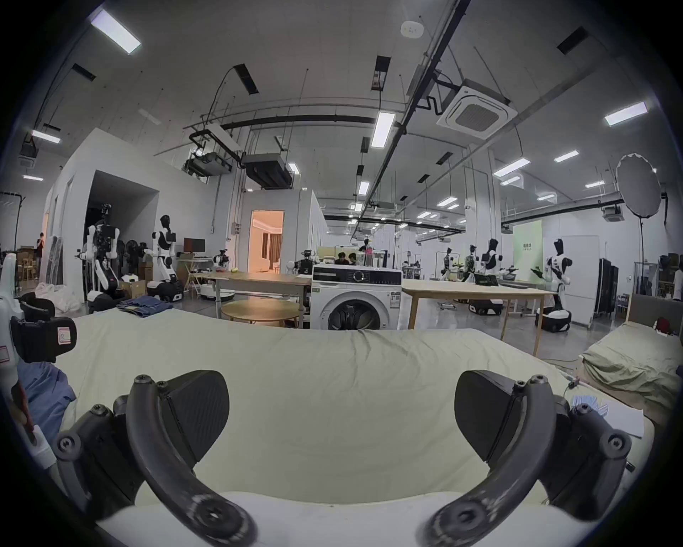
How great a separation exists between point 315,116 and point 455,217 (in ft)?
22.925

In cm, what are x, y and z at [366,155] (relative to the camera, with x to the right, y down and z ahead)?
(96.6, -461.0, 697.8)

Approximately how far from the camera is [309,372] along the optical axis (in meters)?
0.516

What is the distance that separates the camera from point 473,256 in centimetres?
454.6

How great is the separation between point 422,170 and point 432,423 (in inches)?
374.94

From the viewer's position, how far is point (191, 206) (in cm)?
451.7

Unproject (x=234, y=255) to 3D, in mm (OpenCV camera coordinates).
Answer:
(-3413, -597, 5911)

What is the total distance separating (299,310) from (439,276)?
6262mm

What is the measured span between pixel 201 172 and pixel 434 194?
8710mm

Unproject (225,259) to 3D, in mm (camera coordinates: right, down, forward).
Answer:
(-2221, -282, 3468)

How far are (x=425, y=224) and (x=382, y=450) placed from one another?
8.145 m

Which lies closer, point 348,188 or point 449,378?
point 449,378

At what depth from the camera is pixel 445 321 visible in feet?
10.431

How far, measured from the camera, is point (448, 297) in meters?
1.255

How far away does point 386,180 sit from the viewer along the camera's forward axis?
8.236 metres

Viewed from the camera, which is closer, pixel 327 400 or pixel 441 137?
pixel 327 400

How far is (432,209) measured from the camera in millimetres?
7715

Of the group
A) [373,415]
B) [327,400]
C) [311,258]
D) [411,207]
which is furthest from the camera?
[411,207]

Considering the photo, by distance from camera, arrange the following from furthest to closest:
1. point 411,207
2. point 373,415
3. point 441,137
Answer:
point 411,207 → point 441,137 → point 373,415

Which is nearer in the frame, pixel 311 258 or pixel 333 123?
pixel 311 258

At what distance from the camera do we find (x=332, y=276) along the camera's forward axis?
1276mm

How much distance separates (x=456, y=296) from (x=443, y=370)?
0.892 m

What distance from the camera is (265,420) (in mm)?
307
